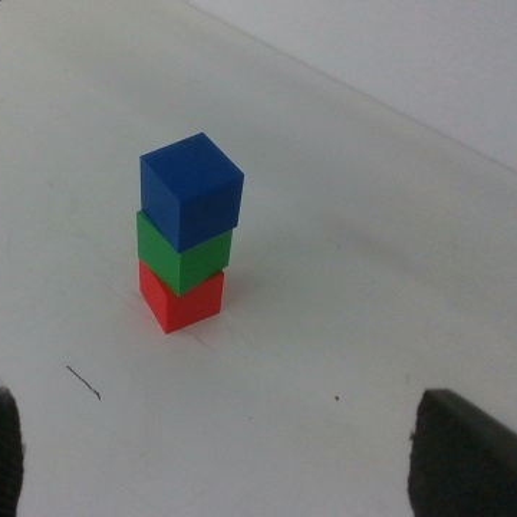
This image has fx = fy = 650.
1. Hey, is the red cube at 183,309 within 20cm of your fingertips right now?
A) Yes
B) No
B
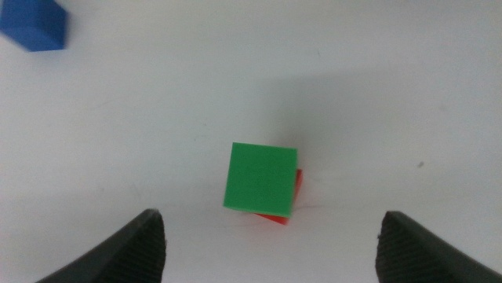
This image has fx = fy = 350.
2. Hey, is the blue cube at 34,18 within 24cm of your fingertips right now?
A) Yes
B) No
B
